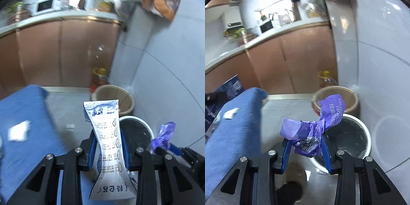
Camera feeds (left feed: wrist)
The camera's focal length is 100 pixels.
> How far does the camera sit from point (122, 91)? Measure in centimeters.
~71.0 cm
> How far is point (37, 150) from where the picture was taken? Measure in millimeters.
~170 mm
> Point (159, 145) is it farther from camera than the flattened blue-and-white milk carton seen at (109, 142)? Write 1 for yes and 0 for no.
1
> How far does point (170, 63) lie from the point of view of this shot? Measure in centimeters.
~32.8 cm
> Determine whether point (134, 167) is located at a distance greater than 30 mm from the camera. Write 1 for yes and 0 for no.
1
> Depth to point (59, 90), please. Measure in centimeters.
~94.2 cm
